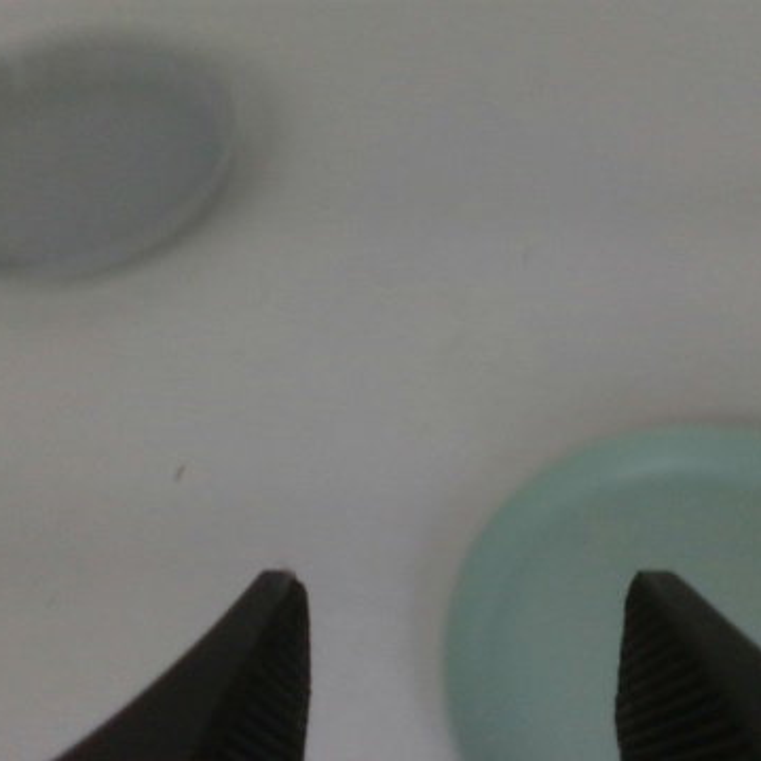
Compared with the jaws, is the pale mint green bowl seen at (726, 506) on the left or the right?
right
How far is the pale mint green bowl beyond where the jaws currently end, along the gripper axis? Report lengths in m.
0.222
